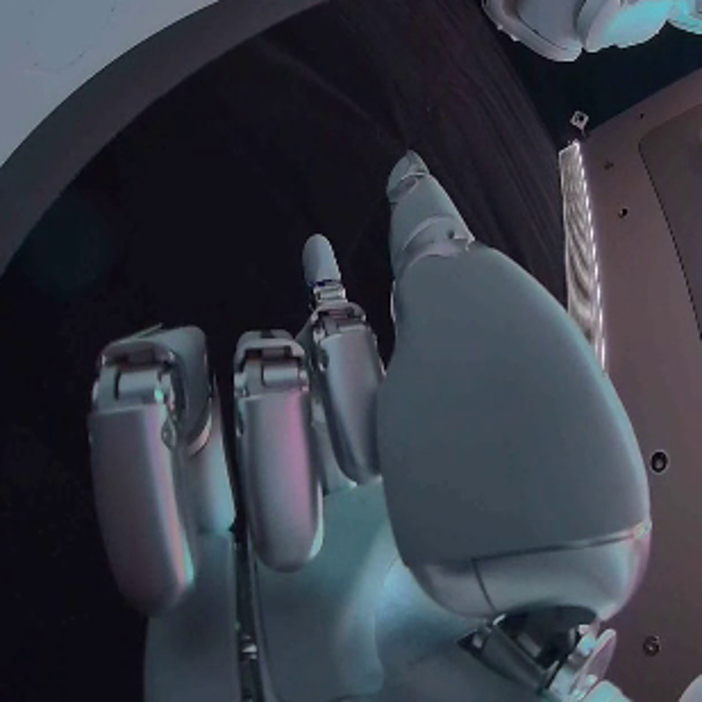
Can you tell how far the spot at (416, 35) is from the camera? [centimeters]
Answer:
approximately 104.2 centimeters
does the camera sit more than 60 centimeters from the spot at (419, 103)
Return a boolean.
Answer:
true
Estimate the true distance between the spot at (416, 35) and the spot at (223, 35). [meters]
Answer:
approximately 1.219 meters
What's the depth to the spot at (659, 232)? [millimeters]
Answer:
approximately 1089 millimeters
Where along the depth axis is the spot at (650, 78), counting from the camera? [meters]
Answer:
approximately 1.273 meters
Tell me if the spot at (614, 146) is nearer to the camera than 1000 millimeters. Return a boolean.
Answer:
false
